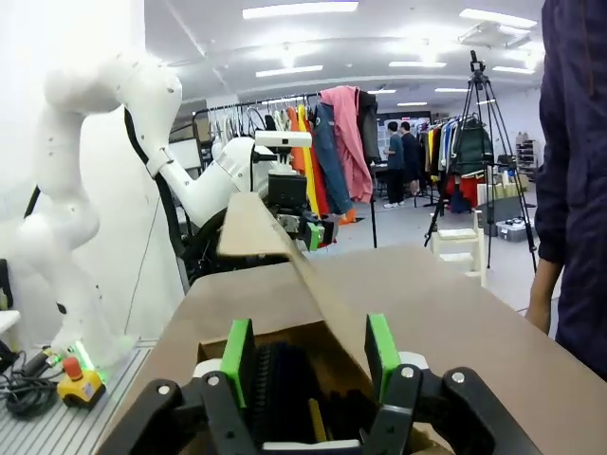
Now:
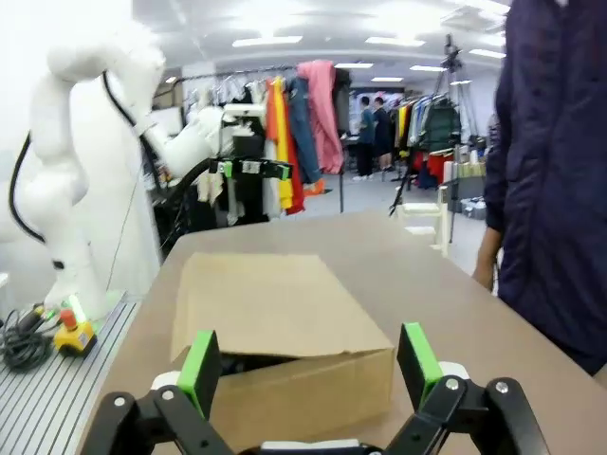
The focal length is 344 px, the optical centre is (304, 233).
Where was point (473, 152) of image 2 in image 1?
[505, 172]
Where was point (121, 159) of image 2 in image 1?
[142, 194]
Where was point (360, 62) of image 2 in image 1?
[384, 87]
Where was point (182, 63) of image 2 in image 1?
[205, 96]
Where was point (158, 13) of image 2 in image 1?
[178, 46]
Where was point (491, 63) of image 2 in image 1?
[516, 80]
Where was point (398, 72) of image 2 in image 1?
[423, 95]
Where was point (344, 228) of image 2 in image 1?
[379, 264]
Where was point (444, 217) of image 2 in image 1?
[481, 242]
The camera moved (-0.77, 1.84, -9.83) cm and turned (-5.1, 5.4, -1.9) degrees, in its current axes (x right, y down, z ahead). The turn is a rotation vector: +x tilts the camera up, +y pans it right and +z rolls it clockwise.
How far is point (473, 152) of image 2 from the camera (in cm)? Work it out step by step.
Match in image 1: (505, 172)
Lens distortion: too large to triangulate
Depth by eye: about 403.2 cm
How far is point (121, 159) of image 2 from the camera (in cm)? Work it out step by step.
Match in image 1: (142, 194)
Lens distortion: too large to triangulate
Depth by eye: about 160.7 cm
